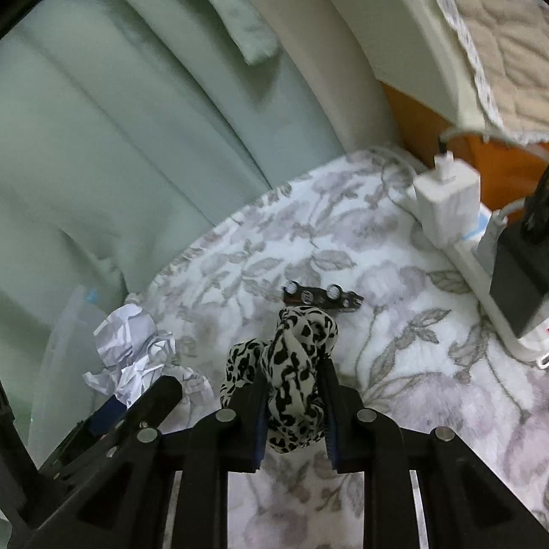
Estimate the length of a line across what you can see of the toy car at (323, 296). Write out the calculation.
True size ~ 7.1 cm
Edge pixels: (283, 293), (363, 300)
Apparent size = sqrt((363 - 283)**2 + (300 - 293)**2) = 80 px
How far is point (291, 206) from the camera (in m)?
0.35
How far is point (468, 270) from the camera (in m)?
0.16
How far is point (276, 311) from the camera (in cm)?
27.0
